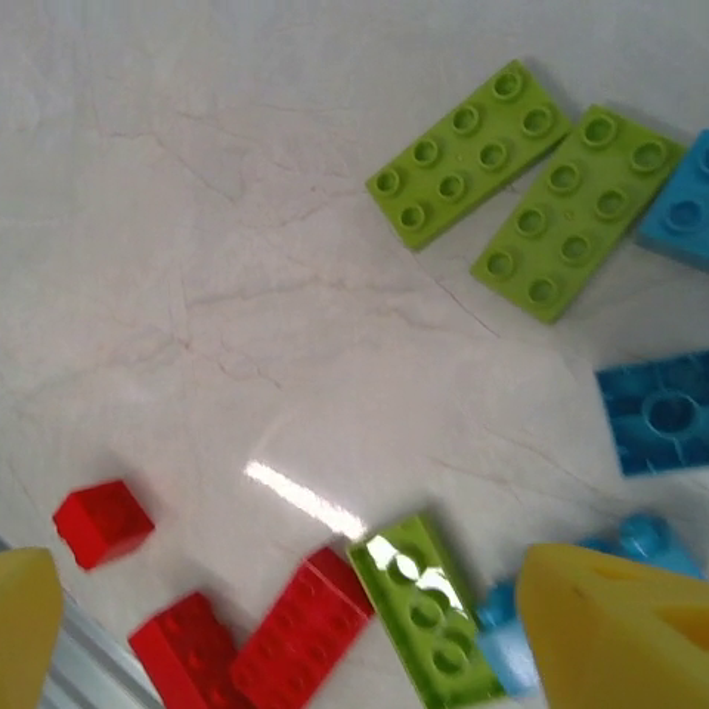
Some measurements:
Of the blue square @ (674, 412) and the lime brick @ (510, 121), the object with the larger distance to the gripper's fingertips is the lime brick.
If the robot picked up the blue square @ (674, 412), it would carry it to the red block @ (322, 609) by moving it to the left in the frame.
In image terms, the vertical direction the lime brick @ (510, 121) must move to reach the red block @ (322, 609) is down.
